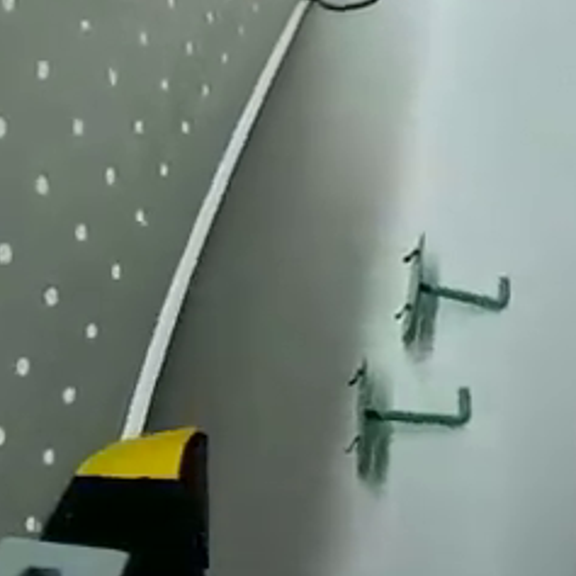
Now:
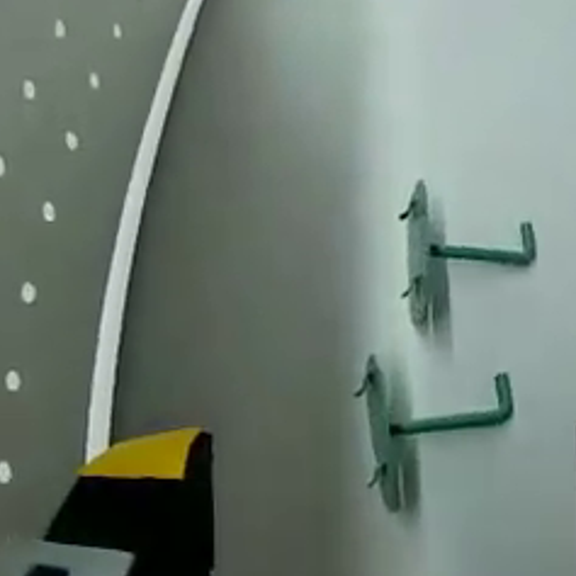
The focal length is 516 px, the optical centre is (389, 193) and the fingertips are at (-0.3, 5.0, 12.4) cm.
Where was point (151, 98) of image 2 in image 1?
[215, 169]
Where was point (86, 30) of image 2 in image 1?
[137, 81]
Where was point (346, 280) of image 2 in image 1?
[355, 304]
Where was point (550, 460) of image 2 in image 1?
[497, 461]
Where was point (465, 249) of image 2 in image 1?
[451, 290]
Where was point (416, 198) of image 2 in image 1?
[419, 247]
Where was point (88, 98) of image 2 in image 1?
[132, 142]
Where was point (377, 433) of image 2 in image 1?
[360, 414]
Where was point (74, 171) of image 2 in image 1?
[110, 203]
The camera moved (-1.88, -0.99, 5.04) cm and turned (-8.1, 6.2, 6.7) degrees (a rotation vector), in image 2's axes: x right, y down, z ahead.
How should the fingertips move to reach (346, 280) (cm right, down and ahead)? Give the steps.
In image 1: (355, 304)
Lens distortion: small
Without the rotation = (355, 304) rotated by (8.1, -6.2, -6.7) degrees = (309, 237)
Parallax in y = 237 − 280 = -43 px
Pixels from centre = 237 − 193 = 44 px
Depth = (focal length × move down − pixels from centre × move ahead) / parallax = (516 × (-0.99) − 44 × 5.04) / (-43) = (-510.84 − 221.76) / (-43) = -732.6 / (-43) = 17.0 cm
Right of the camera = (x − centre x) × depth / focal length = (346 − 389) × 17.0 / 516 = -1.4 cm
Down from the camera = (y − centre y) × depth / focal length = (280 − 193) × 17.0 / 516 = 2.9 cm
From the fingertips = (right, down, depth) − fingertips = (-1.4, 2.9, 17.0) − (-0.3, 5.0, 12.4) = (-1.1, -2.1, 4.6) cm
Between the fingers? no
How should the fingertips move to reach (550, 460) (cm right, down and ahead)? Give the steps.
In image 1: (497, 461)
Lens distortion: noticeable, but triangulation still works here
Without the rotation = (497, 461) rotated by (8.1, -6.2, -6.7) degrees = (459, 360)
Parallax in y = 360 − 460 = -100 px
Pixels from centre = 360 − 193 = 167 px
Depth = (focal length × move down − pixels from centre × move ahead) / parallax = (516 × (-0.99) − 167 × 5.04) / (-100) = (-510.84 − 841.68) / (-100) = -1352.52 / (-100) = 13.5 cm
Right of the camera ≈ 4.8 cm
Down from the camera ≈ 8.0 cm
From the fingertips = (right, down, depth) − fingertips = (4.8, 8.0, 13.5) − (-0.3, 5.0, 12.4) = (5.1, 3.0, 1.1) cm
Between the fingers? no
